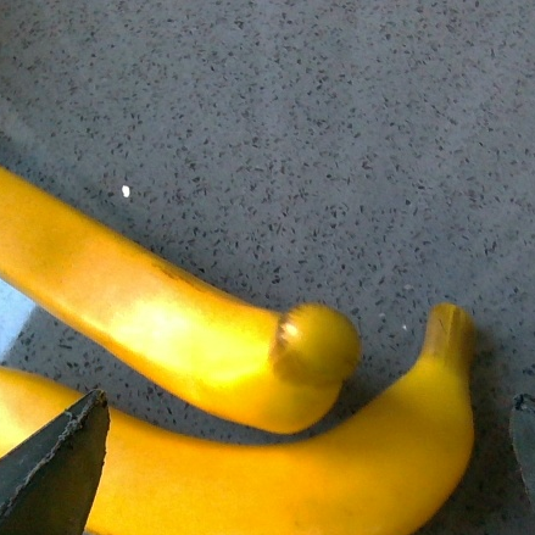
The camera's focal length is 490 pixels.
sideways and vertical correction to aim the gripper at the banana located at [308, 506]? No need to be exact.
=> Translate 3mm to the right and 49mm down.
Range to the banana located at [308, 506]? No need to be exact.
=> I'd say 135mm.
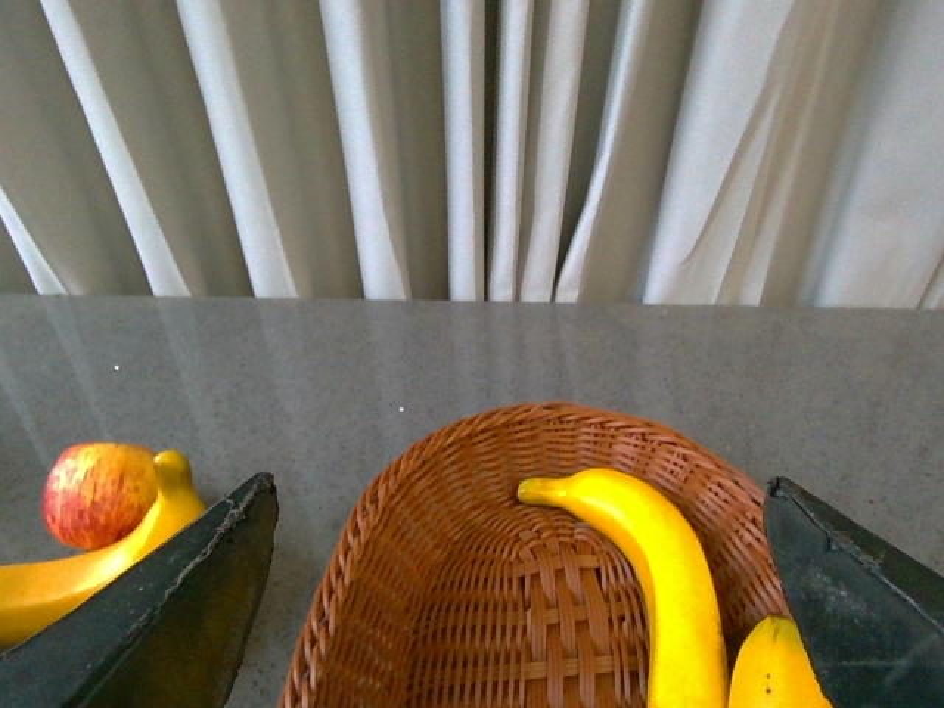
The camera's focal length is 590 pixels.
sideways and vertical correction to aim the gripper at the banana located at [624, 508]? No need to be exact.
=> Translate 80mm to the right and 174mm down.
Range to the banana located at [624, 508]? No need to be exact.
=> I'd say 339mm.
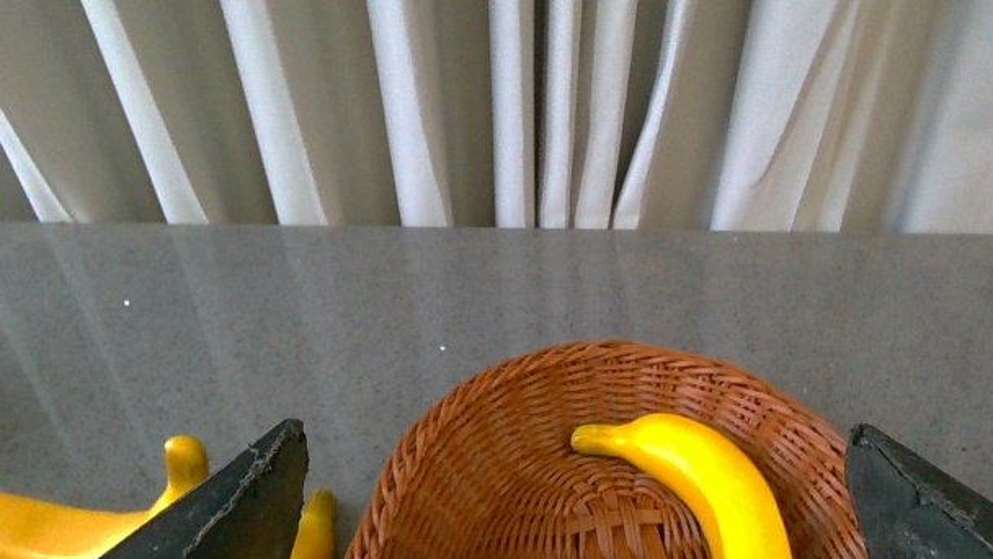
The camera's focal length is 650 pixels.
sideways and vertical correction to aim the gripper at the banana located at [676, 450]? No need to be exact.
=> Translate 73mm to the right and 174mm down.
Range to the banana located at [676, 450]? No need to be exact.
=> I'd say 344mm.
